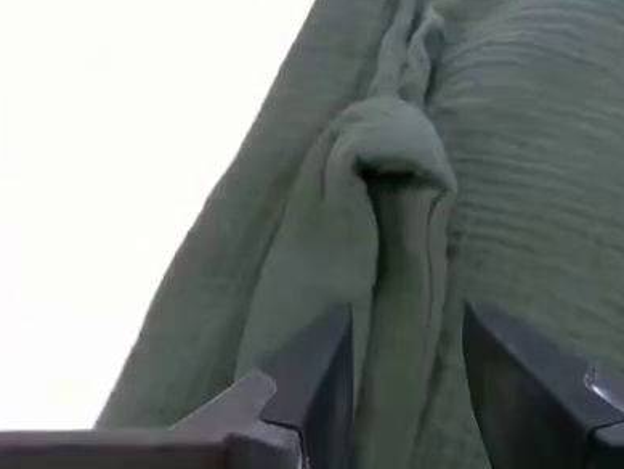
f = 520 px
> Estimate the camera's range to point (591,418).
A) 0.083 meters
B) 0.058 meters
B) 0.058 meters
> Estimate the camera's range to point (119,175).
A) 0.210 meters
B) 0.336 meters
A) 0.210 meters
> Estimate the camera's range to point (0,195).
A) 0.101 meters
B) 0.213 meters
B) 0.213 meters
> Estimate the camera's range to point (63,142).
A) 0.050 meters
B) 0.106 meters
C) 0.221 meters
C) 0.221 meters
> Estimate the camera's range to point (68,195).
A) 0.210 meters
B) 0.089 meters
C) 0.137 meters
A) 0.210 meters
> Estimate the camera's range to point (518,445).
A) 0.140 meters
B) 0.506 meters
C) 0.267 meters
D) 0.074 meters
D) 0.074 meters
